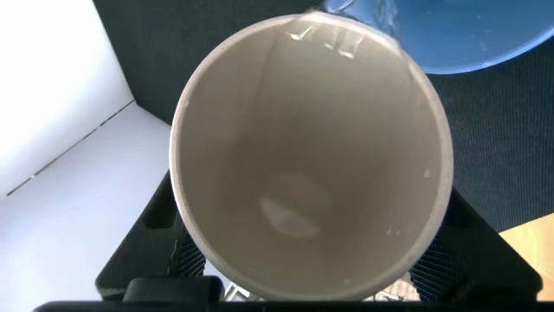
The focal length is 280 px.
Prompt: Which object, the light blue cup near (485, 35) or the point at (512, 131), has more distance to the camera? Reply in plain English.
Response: The point at (512, 131), it's more distant.

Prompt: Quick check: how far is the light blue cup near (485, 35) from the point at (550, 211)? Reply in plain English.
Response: 22.2 centimeters or so.

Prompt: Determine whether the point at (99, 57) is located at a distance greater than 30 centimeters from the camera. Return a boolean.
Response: true

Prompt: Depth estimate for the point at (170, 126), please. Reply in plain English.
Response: Looks like 57.6 centimeters.

